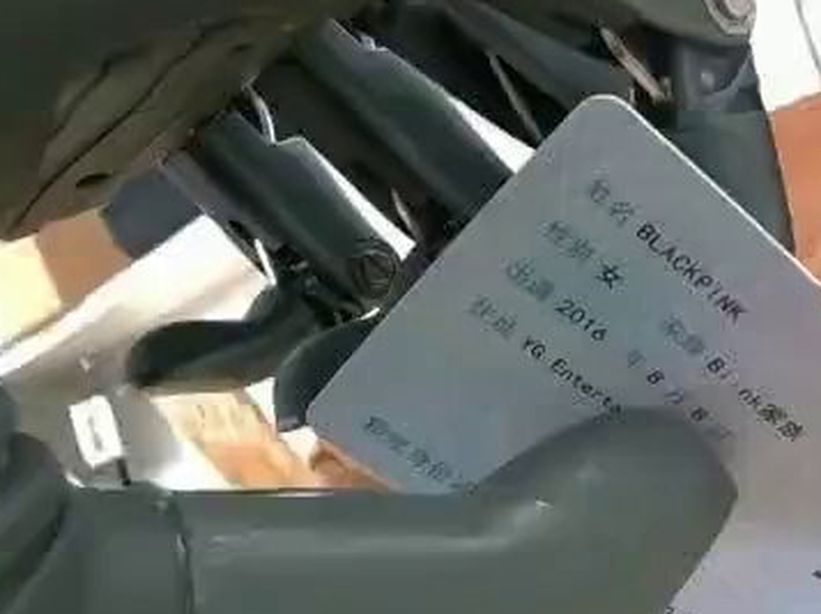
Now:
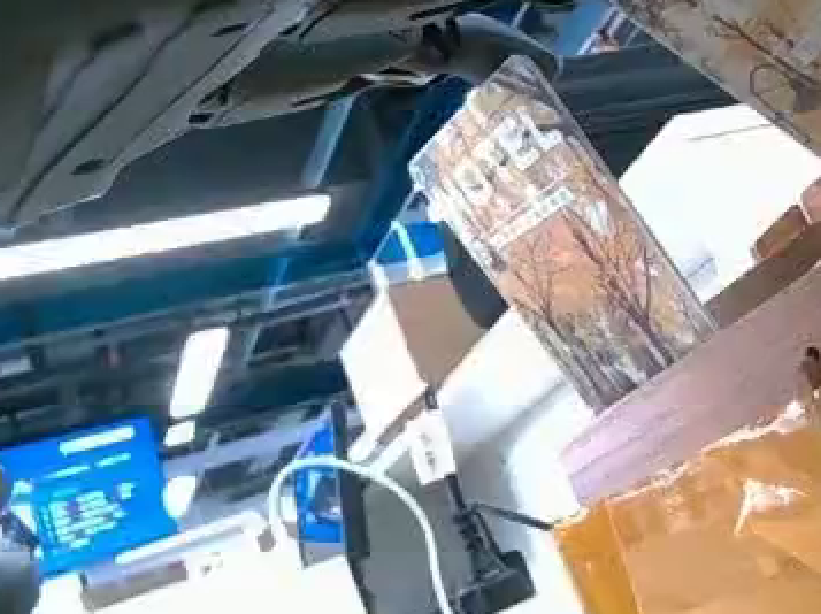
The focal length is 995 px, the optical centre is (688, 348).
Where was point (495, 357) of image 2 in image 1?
[146, 283]
